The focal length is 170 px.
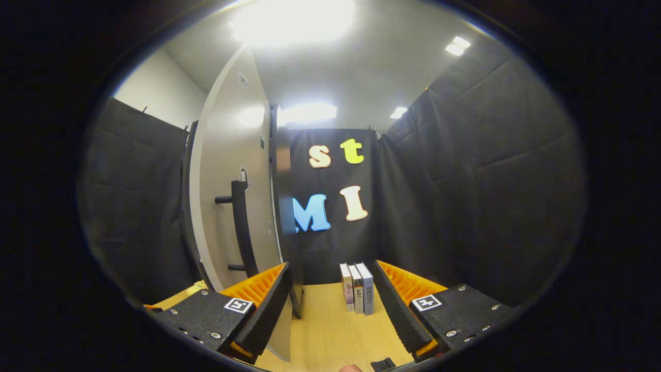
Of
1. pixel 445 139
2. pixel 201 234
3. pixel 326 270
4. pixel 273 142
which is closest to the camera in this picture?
pixel 201 234

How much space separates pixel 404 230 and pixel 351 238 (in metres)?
0.387

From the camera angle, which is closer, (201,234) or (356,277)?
(201,234)

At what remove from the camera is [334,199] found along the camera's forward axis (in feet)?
4.064

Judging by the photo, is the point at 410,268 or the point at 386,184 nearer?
the point at 410,268

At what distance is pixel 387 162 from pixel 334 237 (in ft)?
2.600

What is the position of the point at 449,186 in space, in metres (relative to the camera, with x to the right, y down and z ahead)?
(0.569, -0.018, 0.646)

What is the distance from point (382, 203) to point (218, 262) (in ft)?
3.889

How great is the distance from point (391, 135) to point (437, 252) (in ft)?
3.392

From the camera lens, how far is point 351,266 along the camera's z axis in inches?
24.22

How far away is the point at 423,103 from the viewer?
744 mm

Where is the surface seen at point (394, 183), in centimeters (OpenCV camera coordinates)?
(47.3, -5.4, 116.4)

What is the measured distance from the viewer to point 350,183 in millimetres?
1290

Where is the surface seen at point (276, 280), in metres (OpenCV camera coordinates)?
(-0.045, 0.084, 0.110)

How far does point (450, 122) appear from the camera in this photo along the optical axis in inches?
22.67

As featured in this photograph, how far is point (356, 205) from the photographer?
48.14 inches

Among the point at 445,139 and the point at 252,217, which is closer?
the point at 252,217

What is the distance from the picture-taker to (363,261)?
3.559ft

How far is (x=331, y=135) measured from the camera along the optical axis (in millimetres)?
1424

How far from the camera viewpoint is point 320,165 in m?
1.317

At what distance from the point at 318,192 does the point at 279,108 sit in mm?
814

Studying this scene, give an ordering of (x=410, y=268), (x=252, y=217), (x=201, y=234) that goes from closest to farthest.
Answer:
1. (x=201, y=234)
2. (x=252, y=217)
3. (x=410, y=268)

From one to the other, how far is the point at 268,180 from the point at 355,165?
0.976 m
